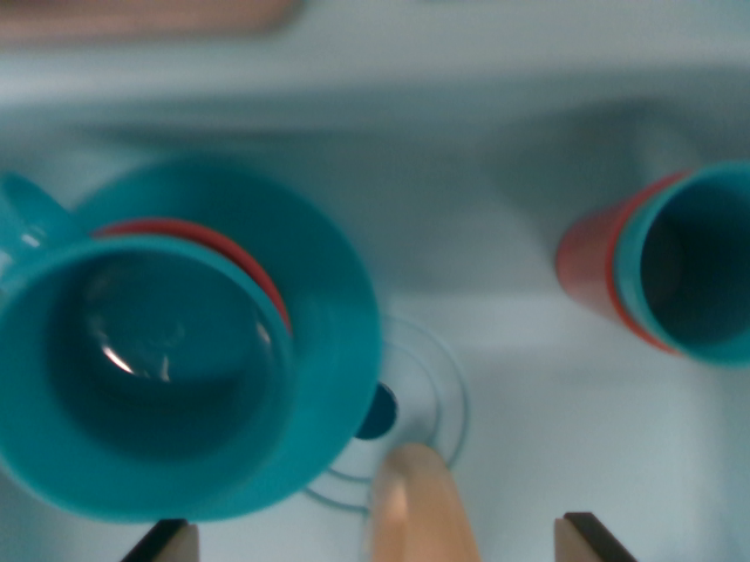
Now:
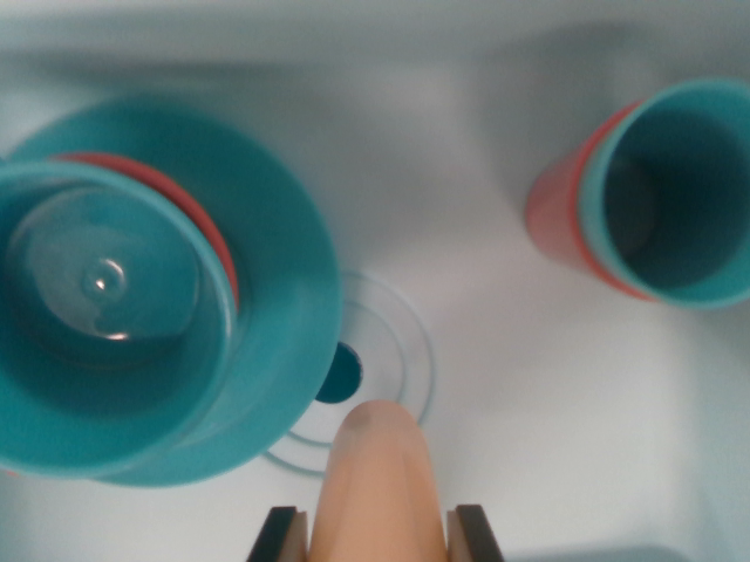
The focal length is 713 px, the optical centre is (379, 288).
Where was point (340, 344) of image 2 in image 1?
[378, 384]
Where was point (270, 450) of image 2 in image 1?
[310, 486]
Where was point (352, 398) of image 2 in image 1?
[388, 435]
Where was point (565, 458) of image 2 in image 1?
[594, 494]
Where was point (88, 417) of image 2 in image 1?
[152, 460]
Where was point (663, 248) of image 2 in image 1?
[690, 299]
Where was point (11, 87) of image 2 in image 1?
[76, 148]
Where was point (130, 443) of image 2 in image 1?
[193, 487]
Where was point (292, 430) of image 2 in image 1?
[331, 466]
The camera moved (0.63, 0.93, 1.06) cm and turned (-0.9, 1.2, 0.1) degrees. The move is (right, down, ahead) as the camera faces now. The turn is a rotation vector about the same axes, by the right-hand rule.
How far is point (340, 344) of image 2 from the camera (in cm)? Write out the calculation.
Match in image 1: (378, 384)
Lens distortion: small
Corrected for the turn = (378, 384) rotated by (0.9, -1.2, -0.1) degrees = (363, 373)
Parallax in y = 373 - 344 = 29 px
Pixels from centre = 373 - 288 = 85 px
Depth = (focal length · move down - pixels from centre · move ahead) / parallax = (713 · 0.93 - 85 · 1.06) / 29 = (663.09 - 90.1) / 29 = 572.99 / 29 = 19.8 cm
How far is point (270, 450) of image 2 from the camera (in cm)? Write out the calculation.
Match in image 1: (310, 486)
Lens distortion: small
Corrected for the turn = (310, 486) rotated by (0.9, -1.2, -0.1) degrees = (296, 475)
Parallax in x = 296 - 270 = 26 px
Pixels from centre = 296 - 379 = -83 px
Depth = (focal length · move right - pixels from centre · move ahead) / parallax = (713 · 0.63 - (-83) · 1.06) / 26 = (449.19 - (-87.98)) / 26 = 537.17 / 26 = 20.7 cm
